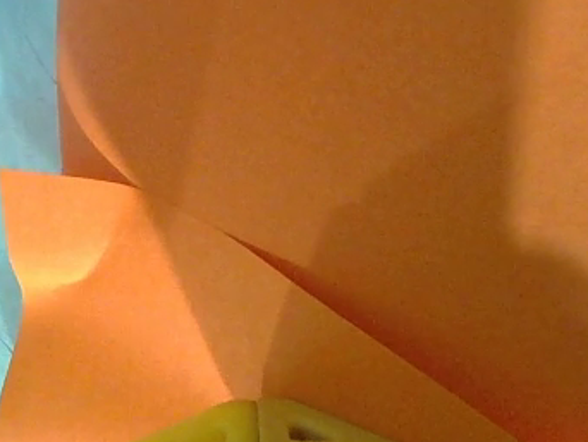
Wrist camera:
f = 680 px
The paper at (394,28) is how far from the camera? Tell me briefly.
Around 6.3 cm.
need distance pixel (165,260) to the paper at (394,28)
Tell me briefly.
4.9 cm or so.
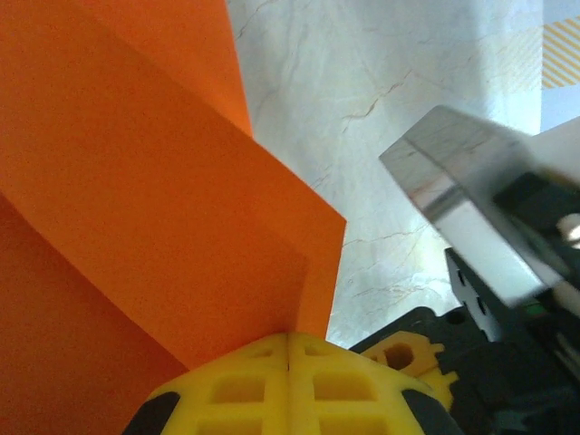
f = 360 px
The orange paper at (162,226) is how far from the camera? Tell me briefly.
Around 6.5 cm.
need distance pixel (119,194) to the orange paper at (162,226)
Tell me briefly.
0.9 cm or so.
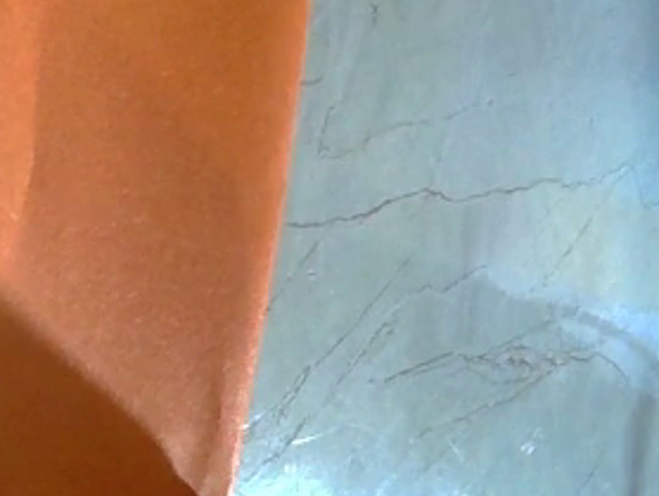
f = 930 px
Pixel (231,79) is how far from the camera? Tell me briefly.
Around 7.4 cm.
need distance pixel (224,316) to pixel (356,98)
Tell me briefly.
3.0 cm or so.
